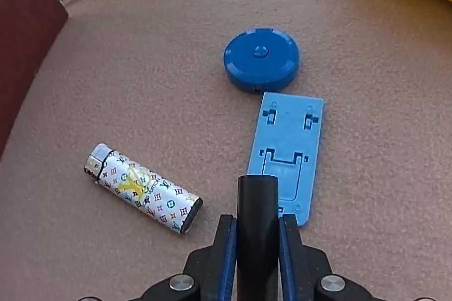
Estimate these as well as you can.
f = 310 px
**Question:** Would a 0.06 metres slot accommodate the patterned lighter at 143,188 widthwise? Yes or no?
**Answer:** yes

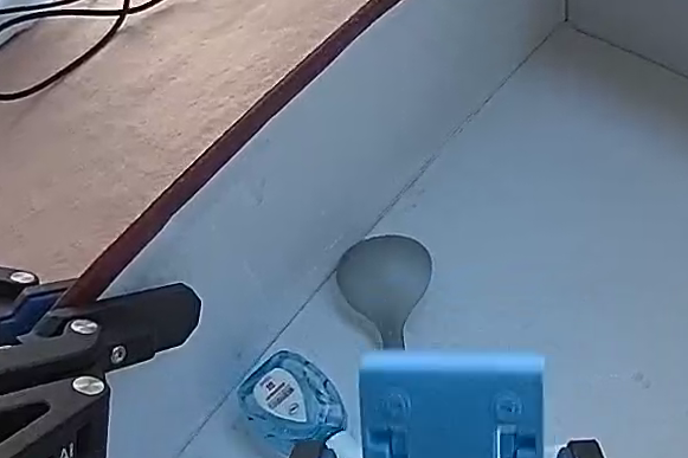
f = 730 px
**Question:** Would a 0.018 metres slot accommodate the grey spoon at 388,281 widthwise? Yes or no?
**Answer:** no

